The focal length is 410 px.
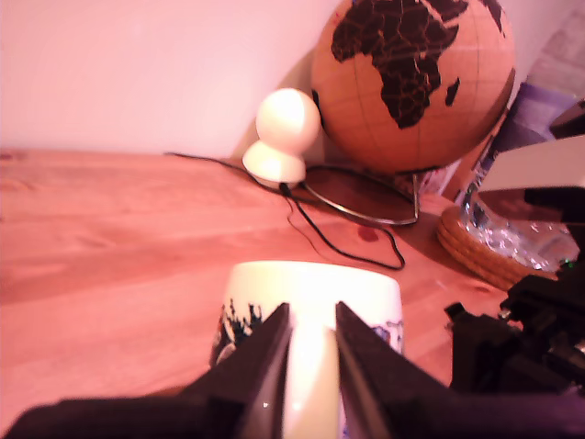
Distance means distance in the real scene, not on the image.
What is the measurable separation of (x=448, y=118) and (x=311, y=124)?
0.15m

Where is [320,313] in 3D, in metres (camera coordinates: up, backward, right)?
(-0.027, -0.117, 0.008)

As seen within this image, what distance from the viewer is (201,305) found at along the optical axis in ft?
0.92

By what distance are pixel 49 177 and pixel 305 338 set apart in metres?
0.34

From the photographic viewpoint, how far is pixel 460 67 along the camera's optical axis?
1.369 feet

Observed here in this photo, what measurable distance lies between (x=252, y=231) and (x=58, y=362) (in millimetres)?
210

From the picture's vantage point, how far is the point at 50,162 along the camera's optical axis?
0.40m

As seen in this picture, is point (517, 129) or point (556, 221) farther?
point (517, 129)

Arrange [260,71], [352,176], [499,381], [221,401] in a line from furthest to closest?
1. [352,176]
2. [260,71]
3. [499,381]
4. [221,401]

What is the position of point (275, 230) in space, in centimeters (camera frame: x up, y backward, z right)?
(-1.1, -41.5, -1.7)

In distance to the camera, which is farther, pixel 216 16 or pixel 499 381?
pixel 216 16

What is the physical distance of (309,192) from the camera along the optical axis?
532 mm

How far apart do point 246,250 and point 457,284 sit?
0.752ft

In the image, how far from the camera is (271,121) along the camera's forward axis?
0.48 meters

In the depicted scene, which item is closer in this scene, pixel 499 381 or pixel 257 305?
pixel 257 305

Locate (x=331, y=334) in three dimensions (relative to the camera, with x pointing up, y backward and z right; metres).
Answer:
(-0.032, -0.113, 0.011)

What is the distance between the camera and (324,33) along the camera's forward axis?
48.6 centimetres

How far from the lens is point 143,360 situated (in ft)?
0.74

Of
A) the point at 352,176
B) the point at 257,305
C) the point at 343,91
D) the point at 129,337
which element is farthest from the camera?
the point at 352,176

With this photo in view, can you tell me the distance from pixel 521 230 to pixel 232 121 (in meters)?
0.36

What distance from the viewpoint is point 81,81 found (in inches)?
16.12

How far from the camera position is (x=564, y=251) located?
44.6 cm

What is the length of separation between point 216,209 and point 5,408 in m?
0.25
